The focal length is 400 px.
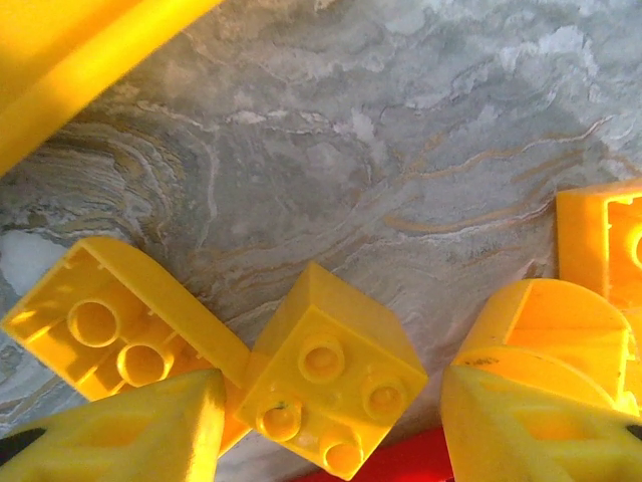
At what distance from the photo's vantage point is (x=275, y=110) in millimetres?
110

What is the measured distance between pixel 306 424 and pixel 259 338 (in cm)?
3.7

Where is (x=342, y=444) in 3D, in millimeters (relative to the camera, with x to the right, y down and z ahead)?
(4, 45, 87)

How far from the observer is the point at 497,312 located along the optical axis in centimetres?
10.7

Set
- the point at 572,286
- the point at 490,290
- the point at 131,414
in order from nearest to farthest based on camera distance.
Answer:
the point at 131,414 → the point at 572,286 → the point at 490,290

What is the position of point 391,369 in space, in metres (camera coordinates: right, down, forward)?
(0.014, 0.027, 0.084)

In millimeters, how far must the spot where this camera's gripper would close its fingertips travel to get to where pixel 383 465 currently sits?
48

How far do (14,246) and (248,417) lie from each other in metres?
0.088

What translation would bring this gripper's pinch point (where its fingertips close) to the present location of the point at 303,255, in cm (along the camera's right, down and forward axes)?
(-0.8, -3.1, 2.5)

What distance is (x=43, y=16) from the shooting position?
6.7cm

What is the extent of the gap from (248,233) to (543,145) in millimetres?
90

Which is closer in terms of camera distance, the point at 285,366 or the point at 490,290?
the point at 285,366

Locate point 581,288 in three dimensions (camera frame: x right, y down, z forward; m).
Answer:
(0.067, 0.012, 0.102)

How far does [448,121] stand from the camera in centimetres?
11.2

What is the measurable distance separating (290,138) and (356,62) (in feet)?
0.090

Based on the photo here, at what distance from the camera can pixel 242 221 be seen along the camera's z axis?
0.115 m

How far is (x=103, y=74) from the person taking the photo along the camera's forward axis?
0.253 feet

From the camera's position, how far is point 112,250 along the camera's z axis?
0.324 ft

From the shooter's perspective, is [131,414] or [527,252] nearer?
[131,414]

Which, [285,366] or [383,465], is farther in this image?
[383,465]

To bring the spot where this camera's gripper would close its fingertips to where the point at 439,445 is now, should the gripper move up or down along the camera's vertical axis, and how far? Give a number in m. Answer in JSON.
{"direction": "down", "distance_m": 0.029}

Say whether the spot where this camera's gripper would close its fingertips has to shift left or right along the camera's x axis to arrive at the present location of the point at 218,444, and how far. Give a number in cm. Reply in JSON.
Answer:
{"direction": "left", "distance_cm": 2.6}

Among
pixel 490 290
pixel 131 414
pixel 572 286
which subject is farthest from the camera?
pixel 490 290

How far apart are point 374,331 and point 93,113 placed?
0.096m

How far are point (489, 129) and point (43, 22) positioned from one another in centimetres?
10.6

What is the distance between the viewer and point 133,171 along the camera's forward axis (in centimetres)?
11.1

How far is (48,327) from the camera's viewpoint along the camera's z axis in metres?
0.101
